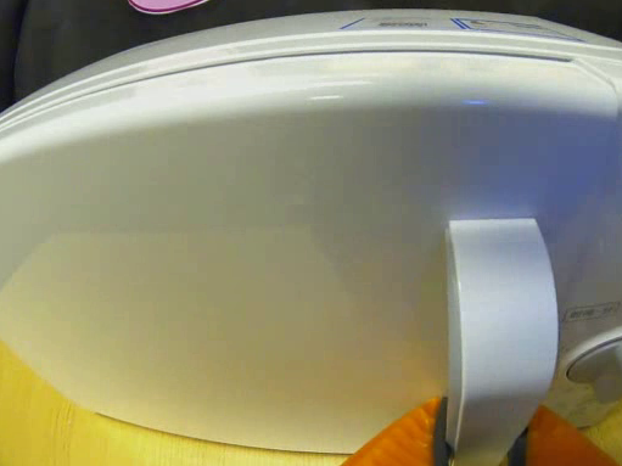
Of the two, the round knob seen at (612,360) and point (285,117), the one nearest the camera is point (285,117).
Of the two, the upright white door handle seen at (498,332) and the white microwave seen at (286,208), the one nearest the camera is the upright white door handle.
Of the two, point (348,347) and point (302,78), the one nearest the camera is point (302,78).
